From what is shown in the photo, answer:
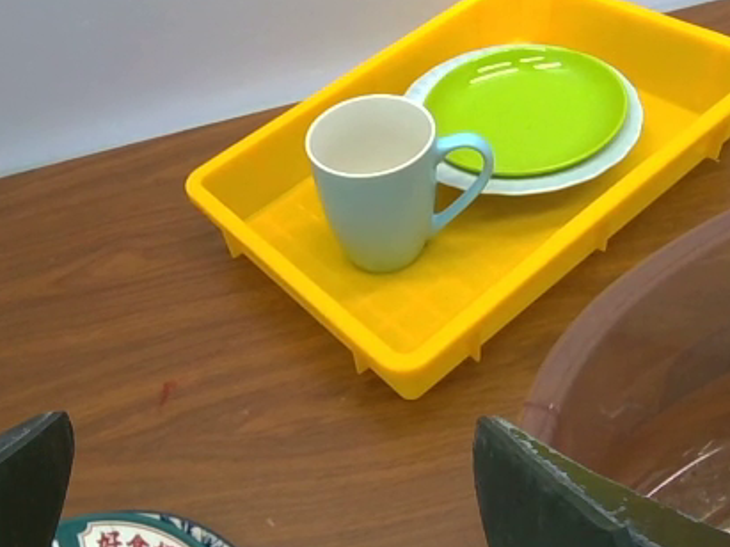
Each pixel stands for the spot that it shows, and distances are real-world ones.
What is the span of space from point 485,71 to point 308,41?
0.580ft

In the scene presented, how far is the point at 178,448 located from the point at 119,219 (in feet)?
0.788

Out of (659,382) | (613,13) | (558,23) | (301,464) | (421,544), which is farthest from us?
(558,23)

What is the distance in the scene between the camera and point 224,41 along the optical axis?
0.640 meters

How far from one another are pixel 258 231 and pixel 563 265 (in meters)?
0.232

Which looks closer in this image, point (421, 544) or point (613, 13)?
point (421, 544)

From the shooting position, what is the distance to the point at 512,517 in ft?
0.399

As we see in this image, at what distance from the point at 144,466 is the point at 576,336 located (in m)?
0.292

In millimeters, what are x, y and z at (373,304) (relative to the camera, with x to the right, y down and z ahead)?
(6, 22, 491)

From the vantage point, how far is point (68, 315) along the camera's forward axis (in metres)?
0.524

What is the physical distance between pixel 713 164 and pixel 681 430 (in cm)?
24.5

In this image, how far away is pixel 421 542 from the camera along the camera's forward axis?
1.247 ft

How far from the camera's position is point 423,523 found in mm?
387

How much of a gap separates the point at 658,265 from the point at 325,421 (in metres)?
0.228

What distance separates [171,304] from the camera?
0.517 meters

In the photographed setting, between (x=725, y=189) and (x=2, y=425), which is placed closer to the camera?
(x=2, y=425)

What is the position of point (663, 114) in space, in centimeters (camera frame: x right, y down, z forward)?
(23.7, -12.6, 58.1)

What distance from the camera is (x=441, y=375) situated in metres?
0.435

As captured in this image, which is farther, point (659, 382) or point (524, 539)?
point (659, 382)

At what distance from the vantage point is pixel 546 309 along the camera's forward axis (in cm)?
47.3

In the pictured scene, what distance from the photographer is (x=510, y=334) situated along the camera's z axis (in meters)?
0.464

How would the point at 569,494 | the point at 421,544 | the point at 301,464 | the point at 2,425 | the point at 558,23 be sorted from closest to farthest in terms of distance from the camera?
1. the point at 569,494
2. the point at 421,544
3. the point at 301,464
4. the point at 2,425
5. the point at 558,23

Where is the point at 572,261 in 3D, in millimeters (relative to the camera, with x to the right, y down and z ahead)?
(138, -7, 477)
